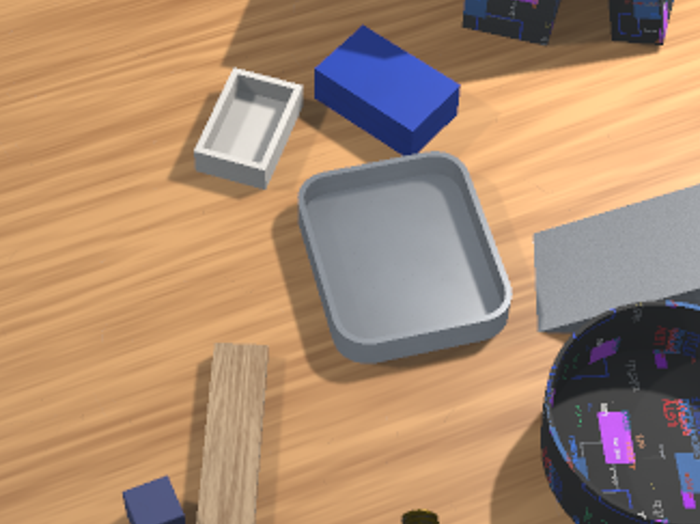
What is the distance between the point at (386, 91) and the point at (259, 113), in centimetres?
8.2

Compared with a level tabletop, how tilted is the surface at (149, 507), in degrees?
0

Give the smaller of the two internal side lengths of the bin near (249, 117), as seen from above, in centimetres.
3.7

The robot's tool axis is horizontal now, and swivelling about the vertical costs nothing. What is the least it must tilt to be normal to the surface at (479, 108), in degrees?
90

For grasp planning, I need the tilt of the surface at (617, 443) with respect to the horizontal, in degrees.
0

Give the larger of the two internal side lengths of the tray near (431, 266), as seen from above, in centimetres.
11.6

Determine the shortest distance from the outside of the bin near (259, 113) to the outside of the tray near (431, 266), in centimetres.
2.5

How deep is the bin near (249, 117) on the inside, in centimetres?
1.6

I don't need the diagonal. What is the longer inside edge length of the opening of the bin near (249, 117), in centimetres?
6.1

